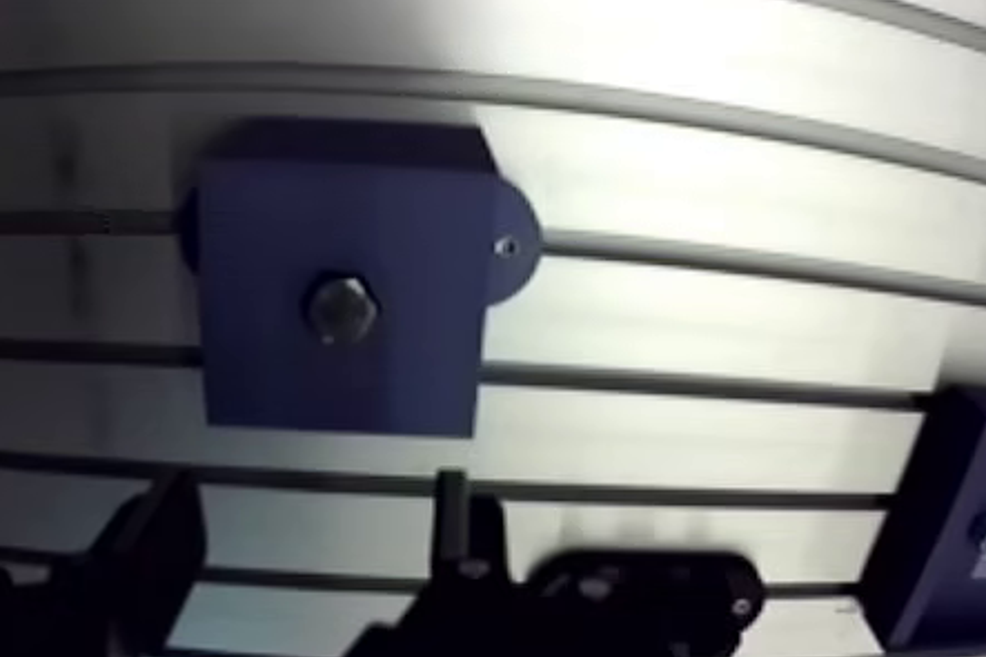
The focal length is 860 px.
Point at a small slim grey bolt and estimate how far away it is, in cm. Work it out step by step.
Location: (343, 306)
Opposite edges: (306, 310), (377, 310)
Size in the image = 377 - 306 = 71 px
True size ≈ 1.8 cm
Distance from the camera = focal length · true size / size in the image = 860 · 1.8 / 71 = 21.8 cm
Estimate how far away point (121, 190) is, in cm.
26.4
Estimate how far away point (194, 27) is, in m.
0.241
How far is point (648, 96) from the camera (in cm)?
26.5
